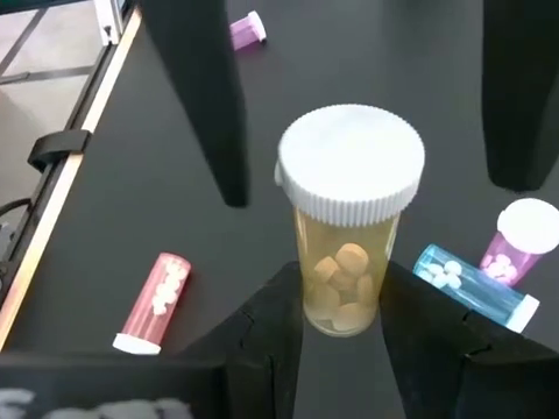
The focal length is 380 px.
(1) Which is farther from the spot the photo was taken from, point <1, 193> or point <381, 186>?
Solution: point <1, 193>
(2) Could you estimate how far point <510, 278> is from the camera? Round it.
Solution: ~20 cm
(3) Give an estimate of the distance between point <310, 108> and point <510, 278>. Round it.
Solution: ~20 cm
(4) Depth of point <163, 118> from the viewer? Round it.
Solution: ~35 cm
(5) Point <310, 108> is how far from the camera? Round it.
Solution: ~32 cm
(6) distance camera point <188, 154>
Round it.
Solution: ~32 cm
(7) At what distance from the camera does point <35, 222> appear? Round it.
Solution: ~32 cm
(8) Let me check the distance from point <163, 118> to point <381, 186>. Round it.
Solution: ~32 cm
